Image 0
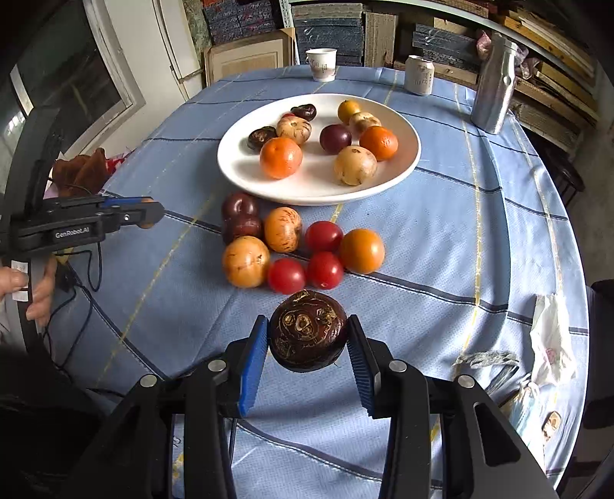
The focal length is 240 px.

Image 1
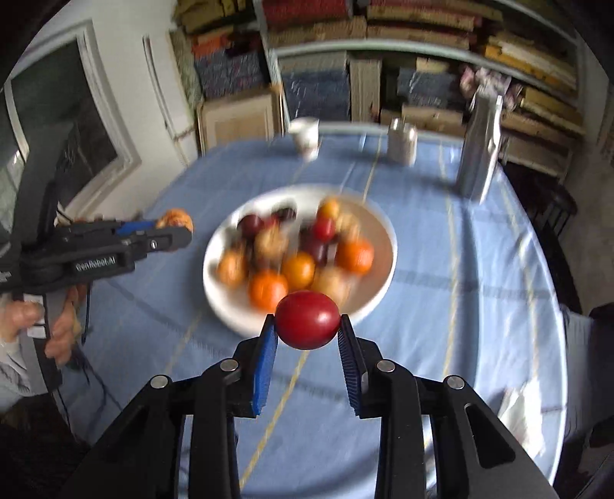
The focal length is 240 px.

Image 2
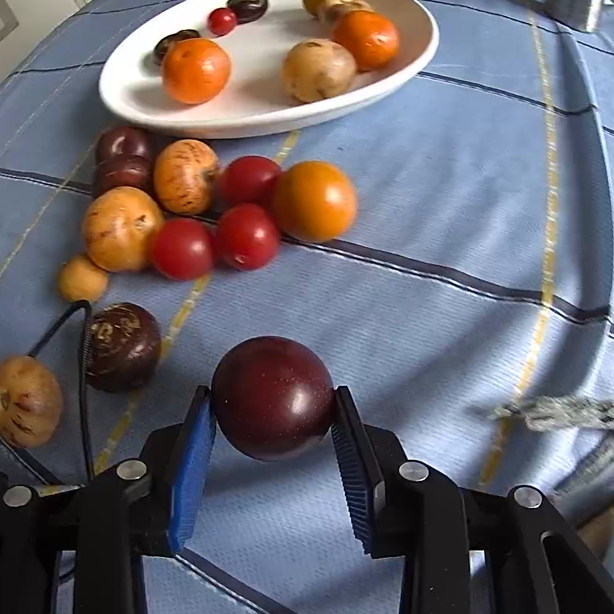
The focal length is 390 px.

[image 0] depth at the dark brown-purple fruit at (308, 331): 4.1 inches
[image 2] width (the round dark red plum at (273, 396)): 1.4 inches
